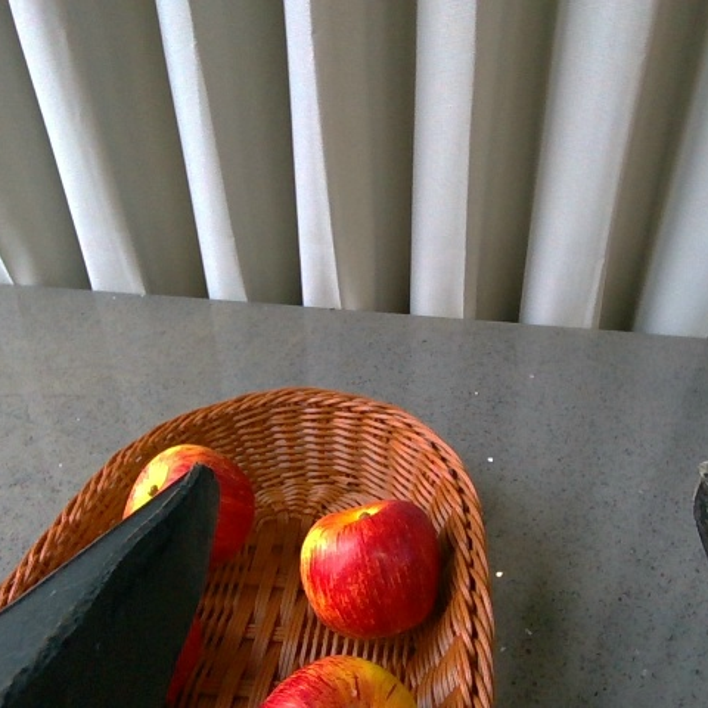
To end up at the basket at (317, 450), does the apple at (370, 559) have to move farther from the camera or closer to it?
farther
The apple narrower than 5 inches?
yep
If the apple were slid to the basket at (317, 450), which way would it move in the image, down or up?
up
